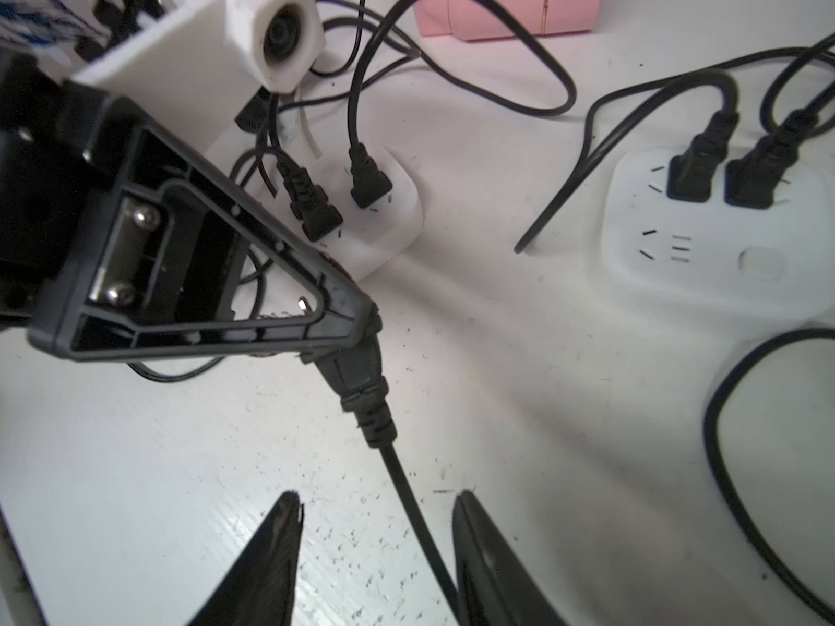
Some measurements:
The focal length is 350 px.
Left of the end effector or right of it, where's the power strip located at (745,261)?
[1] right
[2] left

[1] right

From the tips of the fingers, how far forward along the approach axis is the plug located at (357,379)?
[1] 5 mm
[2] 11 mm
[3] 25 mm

[3] 25 mm

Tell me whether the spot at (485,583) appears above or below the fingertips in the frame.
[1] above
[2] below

[2] below

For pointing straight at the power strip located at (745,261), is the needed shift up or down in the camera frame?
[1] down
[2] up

[2] up

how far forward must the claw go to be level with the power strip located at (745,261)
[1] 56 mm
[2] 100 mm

[2] 100 mm

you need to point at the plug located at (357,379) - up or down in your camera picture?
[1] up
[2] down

[1] up

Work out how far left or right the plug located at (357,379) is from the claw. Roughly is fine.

6 mm left

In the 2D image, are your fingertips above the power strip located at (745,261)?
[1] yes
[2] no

[2] no

